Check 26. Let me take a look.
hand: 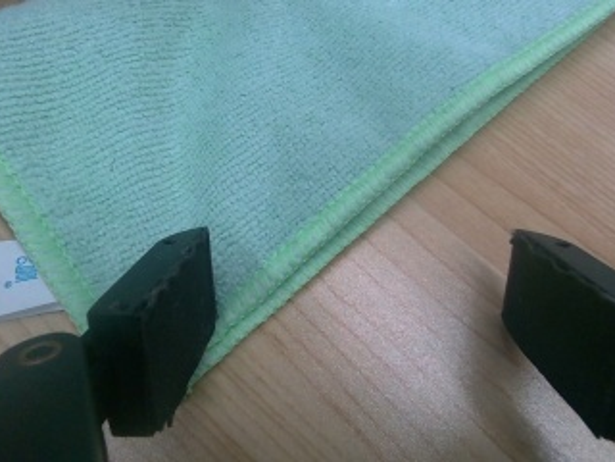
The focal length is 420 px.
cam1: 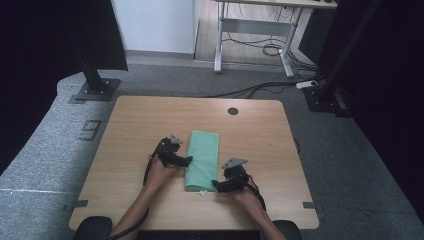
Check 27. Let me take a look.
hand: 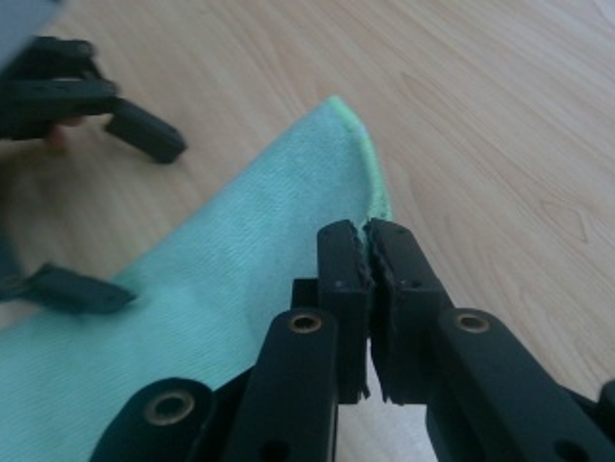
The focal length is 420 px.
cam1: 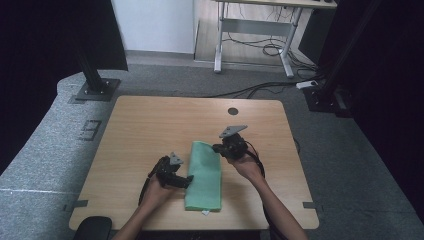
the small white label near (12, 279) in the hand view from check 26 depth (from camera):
11.0 centimeters.
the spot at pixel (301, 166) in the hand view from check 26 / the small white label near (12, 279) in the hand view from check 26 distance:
8.0 centimeters.
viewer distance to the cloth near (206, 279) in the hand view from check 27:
20.7 centimeters.
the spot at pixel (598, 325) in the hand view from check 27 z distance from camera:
19.2 centimeters.
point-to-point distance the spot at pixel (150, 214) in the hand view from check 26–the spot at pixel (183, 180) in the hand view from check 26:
1.3 centimeters.
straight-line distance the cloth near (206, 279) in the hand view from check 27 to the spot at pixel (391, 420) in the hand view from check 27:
10.6 centimeters.
